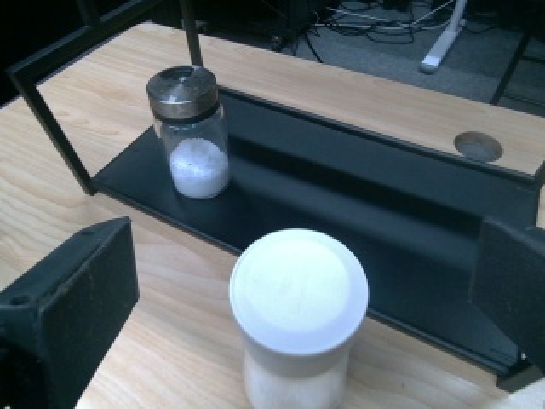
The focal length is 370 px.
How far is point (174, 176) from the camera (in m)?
0.34
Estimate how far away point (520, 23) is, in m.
1.82
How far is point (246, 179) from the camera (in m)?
0.37
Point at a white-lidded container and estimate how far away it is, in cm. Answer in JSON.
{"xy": [298, 295], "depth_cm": 14.9}
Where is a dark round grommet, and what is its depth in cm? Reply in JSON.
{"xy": [477, 147], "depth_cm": 40.3}
